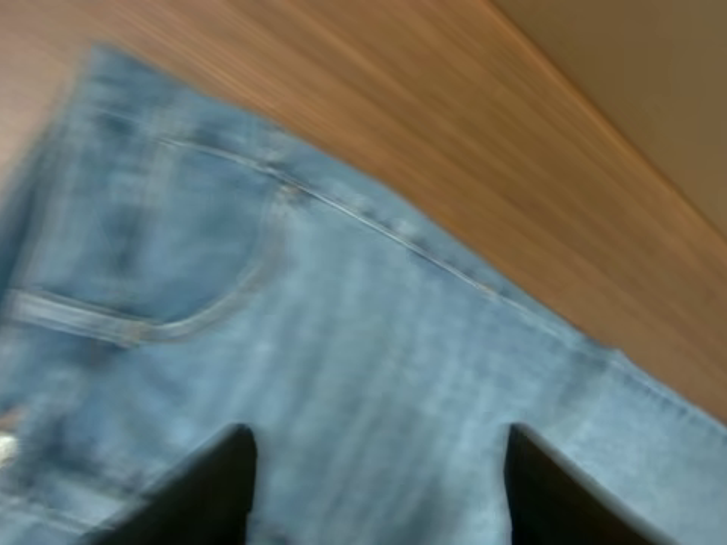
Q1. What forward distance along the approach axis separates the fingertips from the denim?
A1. 15.2 centimetres

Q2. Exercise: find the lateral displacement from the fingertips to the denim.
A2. 9.4 centimetres to the left

